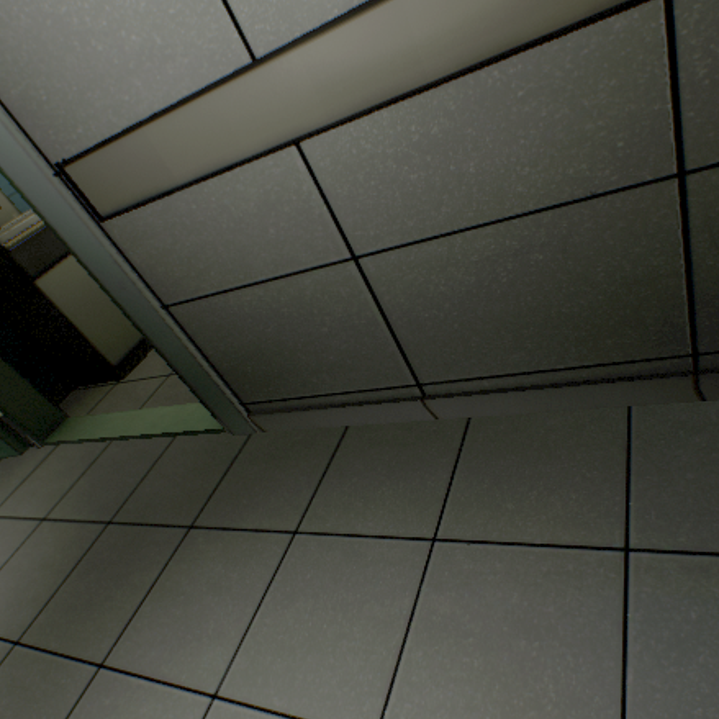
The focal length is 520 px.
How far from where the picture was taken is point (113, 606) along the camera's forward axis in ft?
5.95

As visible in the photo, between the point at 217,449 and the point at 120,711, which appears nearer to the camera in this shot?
the point at 120,711

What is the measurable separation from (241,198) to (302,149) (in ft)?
0.85

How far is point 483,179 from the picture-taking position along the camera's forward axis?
48.4 inches

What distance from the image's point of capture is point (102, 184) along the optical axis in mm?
1615

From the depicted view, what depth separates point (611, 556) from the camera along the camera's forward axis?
1148 millimetres

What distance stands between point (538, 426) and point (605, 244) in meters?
0.59

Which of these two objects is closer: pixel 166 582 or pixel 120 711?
pixel 120 711

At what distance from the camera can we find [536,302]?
1382 mm

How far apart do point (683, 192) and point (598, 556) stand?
2.72ft

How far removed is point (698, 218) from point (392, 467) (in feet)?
3.62

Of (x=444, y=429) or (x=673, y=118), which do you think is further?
(x=444, y=429)

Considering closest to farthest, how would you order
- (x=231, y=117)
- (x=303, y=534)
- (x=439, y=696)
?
(x=439, y=696), (x=231, y=117), (x=303, y=534)

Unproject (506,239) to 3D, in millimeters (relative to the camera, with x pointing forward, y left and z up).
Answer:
(1302, -371, 292)

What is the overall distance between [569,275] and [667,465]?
548mm

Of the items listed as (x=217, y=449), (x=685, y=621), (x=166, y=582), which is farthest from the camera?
(x=217, y=449)

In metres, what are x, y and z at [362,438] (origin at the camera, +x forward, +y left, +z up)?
(1.91, -0.02, -0.29)

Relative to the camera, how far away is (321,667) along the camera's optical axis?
1.27 metres

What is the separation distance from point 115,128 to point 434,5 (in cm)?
94

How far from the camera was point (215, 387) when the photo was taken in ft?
6.99

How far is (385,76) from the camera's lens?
1.13 m

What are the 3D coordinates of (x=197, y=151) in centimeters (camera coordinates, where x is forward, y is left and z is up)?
(142, 40, 52)

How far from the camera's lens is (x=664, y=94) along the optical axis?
994 mm
